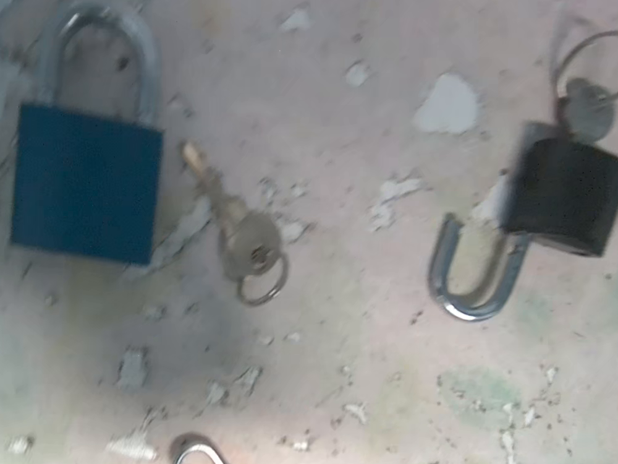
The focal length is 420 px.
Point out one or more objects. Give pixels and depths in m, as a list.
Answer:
- shut blue padlock (87, 185): 0.102 m
- loose key (241, 227): 0.128 m
- black padlock (566, 195): 0.152 m

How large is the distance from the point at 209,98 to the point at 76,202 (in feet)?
0.160

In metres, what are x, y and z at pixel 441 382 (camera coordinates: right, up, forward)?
(0.046, -0.051, 0.154)

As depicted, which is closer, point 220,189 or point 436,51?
point 220,189

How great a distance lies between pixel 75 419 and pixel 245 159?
0.092 m

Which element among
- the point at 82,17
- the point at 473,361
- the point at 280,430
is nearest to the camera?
the point at 82,17

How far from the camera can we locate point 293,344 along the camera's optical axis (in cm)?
13.6

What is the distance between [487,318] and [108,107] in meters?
0.141

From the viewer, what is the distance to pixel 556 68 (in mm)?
164

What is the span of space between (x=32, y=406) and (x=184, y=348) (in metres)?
0.050

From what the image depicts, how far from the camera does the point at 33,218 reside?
0.320 ft

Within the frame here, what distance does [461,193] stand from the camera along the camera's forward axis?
0.506 ft

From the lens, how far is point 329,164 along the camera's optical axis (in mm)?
139

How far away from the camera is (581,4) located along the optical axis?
0.166 m

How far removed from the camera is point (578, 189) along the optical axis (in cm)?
15.3

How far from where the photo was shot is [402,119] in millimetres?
147

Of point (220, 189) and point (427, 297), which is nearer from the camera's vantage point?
point (220, 189)

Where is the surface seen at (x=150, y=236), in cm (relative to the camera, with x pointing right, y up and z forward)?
(-4.4, -0.1, 10.9)
